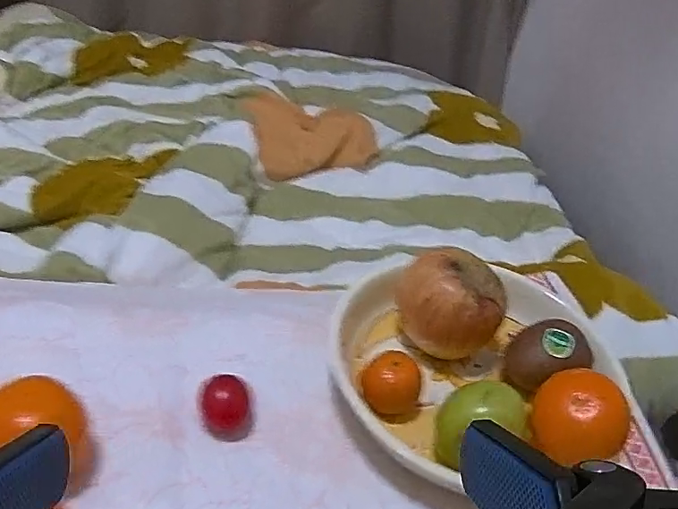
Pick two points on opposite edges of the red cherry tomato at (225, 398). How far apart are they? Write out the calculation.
Physical span: about 3.5 cm
Opposite edges: (225, 375), (225, 437)
Span in pixels = 437 - 375 = 62 px
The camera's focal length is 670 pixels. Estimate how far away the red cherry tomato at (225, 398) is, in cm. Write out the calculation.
Depth = focal length * physical span / span in pixels = 670 * 3.5 / 62 = 37.8 cm
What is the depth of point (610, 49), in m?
1.03
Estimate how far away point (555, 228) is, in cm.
89.7
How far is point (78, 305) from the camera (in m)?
0.44
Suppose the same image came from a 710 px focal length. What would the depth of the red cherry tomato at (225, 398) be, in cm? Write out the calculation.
Depth = focal length * physical span / span in pixels = 710 * 3.5 / 62 = 40.1 cm
